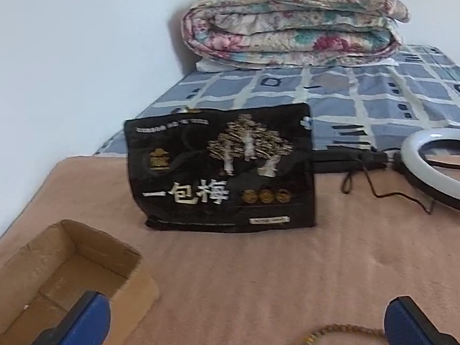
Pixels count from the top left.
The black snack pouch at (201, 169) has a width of 15cm.
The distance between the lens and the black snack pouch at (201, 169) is 41cm.
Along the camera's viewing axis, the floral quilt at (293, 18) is 95cm out.
